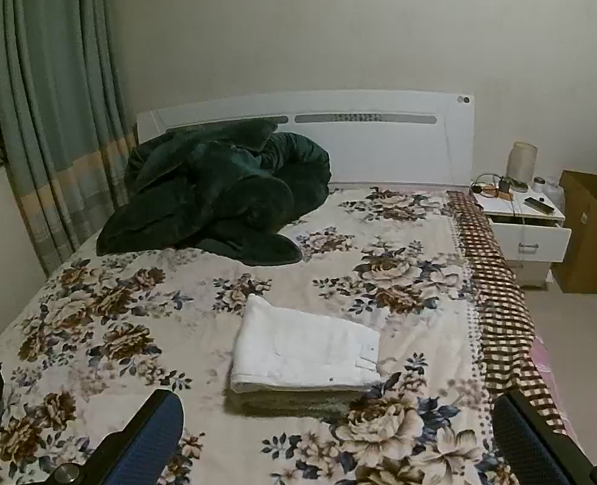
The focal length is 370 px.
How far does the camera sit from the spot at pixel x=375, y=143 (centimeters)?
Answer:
Around 179.0 centimeters.
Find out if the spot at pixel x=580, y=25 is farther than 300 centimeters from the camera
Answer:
No.
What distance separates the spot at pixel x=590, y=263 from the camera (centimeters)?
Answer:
Around 152.5 centimeters.
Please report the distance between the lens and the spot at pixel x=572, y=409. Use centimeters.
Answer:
Around 107.8 centimeters.
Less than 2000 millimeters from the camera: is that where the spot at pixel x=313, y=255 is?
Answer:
Yes.
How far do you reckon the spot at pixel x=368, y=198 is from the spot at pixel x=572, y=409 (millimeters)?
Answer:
Around 1283 millimeters.
